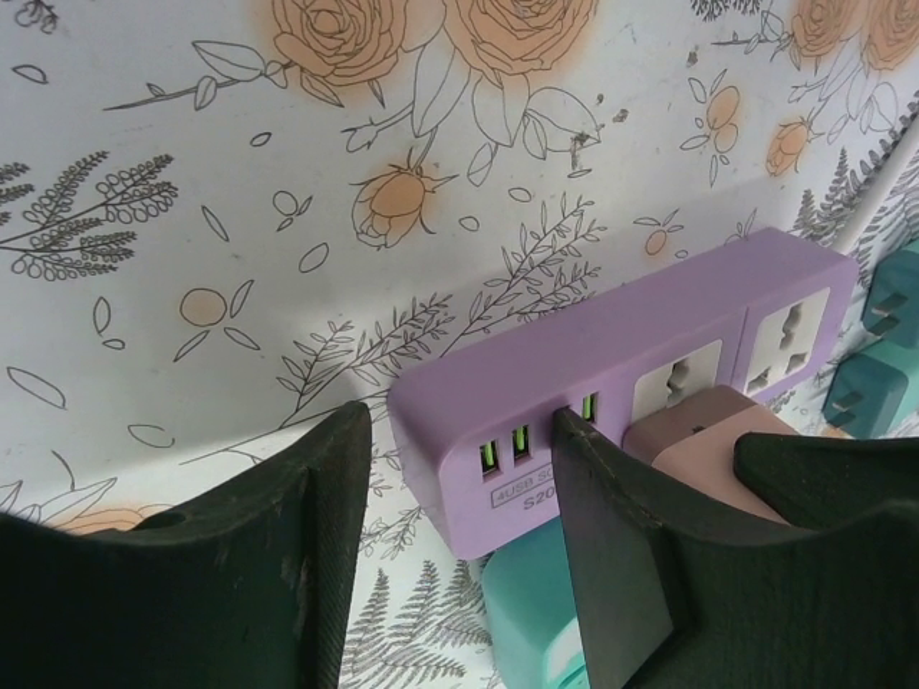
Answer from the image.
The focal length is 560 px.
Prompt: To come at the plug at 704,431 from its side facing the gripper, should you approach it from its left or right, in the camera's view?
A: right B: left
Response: B

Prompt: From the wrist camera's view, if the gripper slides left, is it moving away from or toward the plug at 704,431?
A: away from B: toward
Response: A

